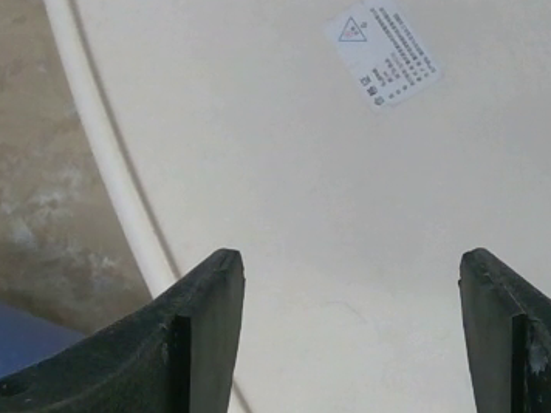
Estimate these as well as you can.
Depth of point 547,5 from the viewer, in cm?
Approximately 25.5 centimeters.
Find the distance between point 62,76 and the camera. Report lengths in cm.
Roughly 53.5 centimeters.
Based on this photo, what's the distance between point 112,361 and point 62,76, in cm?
~48.5 centimeters
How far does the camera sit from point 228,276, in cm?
Roughly 13.2 centimeters from the viewpoint.
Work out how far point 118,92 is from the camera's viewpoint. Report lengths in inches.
Maybe 11.6 inches.
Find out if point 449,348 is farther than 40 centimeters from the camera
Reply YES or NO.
NO.
